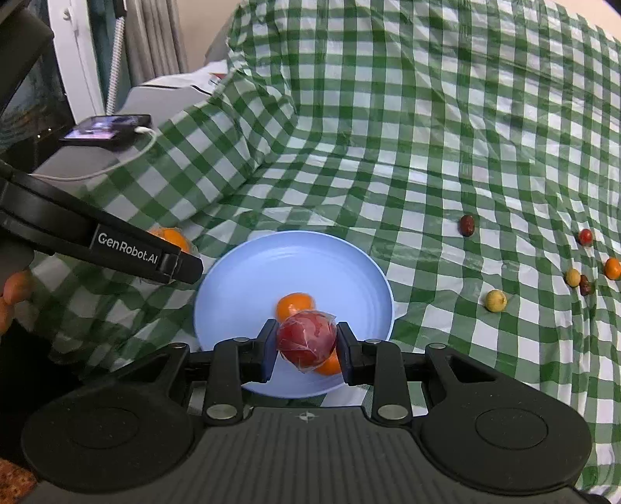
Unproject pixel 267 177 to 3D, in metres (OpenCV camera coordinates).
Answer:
(-0.070, -0.140, 0.481)

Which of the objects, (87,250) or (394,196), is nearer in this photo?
(87,250)

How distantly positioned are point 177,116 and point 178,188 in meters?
0.125

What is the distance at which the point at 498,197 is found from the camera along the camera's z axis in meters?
0.422

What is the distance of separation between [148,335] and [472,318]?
347 millimetres

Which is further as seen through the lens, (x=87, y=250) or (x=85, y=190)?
(x=85, y=190)

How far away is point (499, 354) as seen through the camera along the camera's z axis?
0.249 meters

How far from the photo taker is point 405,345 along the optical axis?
0.269m

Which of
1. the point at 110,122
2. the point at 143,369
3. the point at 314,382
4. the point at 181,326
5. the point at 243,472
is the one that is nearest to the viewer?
the point at 243,472

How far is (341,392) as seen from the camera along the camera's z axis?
0.794ft

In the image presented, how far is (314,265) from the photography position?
1.101ft

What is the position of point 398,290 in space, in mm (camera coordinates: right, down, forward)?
(101, 35, 318)

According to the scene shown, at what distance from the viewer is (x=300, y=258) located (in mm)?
341

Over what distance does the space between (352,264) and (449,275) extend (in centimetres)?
12.4

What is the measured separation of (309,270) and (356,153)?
1.022ft

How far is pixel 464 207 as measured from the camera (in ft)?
1.353

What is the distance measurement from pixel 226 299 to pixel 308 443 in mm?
270

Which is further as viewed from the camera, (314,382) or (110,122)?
(110,122)

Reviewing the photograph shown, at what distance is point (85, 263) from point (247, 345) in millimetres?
238

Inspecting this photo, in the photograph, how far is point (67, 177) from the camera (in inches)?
9.71

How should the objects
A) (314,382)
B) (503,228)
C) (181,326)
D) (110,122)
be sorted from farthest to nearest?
(503,228) → (110,122) → (181,326) → (314,382)

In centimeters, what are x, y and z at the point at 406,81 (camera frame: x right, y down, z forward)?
(19.1, -34.8, 46.6)

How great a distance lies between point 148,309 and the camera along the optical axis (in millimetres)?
295
